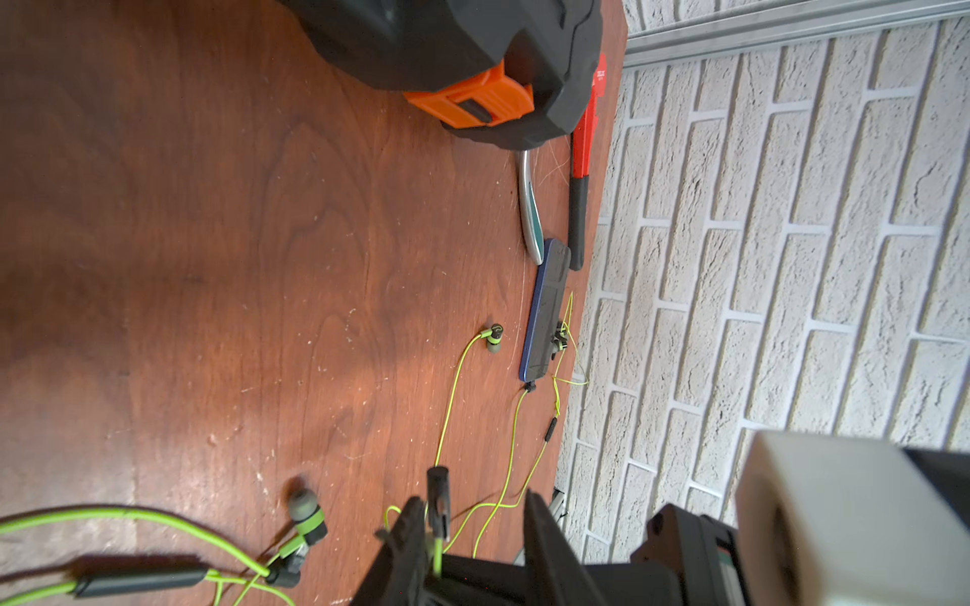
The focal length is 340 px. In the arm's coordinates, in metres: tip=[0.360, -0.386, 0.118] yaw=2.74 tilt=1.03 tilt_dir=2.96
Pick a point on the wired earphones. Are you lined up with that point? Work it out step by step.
Wired earphones: pixel (307, 517)
Going straight down, the gripper lands at: (282, 404)
Gap right in the picture ≈ -0.001 m
Gap up in the picture ≈ -0.052 m
Picture right, in the arm's axes = (cos(yaw), sin(yaw)) = (cos(2.74), sin(2.74)) = (-0.920, 0.391)
Picture up, in the arm's axes = (-sin(yaw), cos(yaw)) = (-0.391, -0.920)
Move = gap right · picture right + gap up · picture up = -0.001 · (-0.920, 0.391) + (-0.052) · (-0.391, -0.920) = (0.021, 0.047) m
Target = tip + move = (0.360, -0.386) + (0.021, 0.047) = (0.381, -0.339) m
Length of the move = √(0.021² + 0.047²) = 0.051 m
Lined up (within 0.02 m)? 0.051 ≥ 0.02, so no
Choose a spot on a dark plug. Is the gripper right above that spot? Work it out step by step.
Dark plug: pixel (438, 491)
Going straight down, the gripper lands at: (282, 404)
Gap right in the picture ≈ 0.004 m
Gap up in the picture ≈ -0.006 m
Picture right, in the arm's axes = (cos(yaw), sin(yaw)) = (cos(2.74), sin(2.74)) = (-0.920, 0.391)
Picture up, in the arm's axes = (-sin(yaw), cos(yaw)) = (-0.391, -0.920)
Move = gap right · picture right + gap up · picture up = 0.004 · (-0.920, 0.391) + (-0.006) · (-0.391, -0.920) = (-0.001, 0.007) m
Target = tip + move = (0.360, -0.386) + (-0.001, 0.007) = (0.359, -0.379) m
Length of the move = √((-0.001)² + 0.007²) = 0.007 m
Lined up (within 0.02 m)? 0.007 < 0.02, so yes
